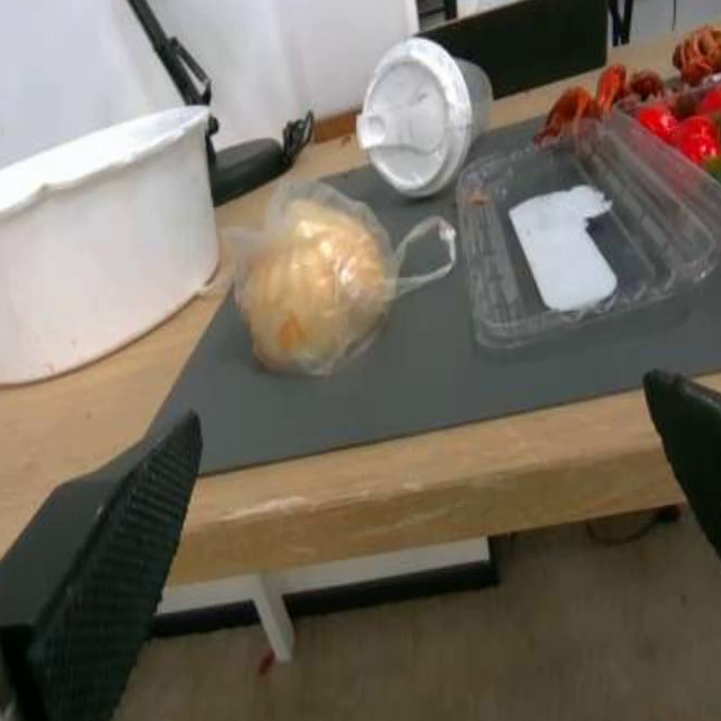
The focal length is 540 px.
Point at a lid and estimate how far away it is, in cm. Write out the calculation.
Position in the image: (417, 118)
Endpoints: (365, 97), (471, 138)
Apparent span = sqrt((471 - 365)^2 + (138 - 97)^2) = 114 px
Actual span: about 8.7 cm
Distance = focal length * actual span / apparent span = 540 * 8.7 / 114 = 41.2 cm
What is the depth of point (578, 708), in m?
0.937
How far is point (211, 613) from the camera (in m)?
1.276
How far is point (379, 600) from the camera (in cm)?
120.4
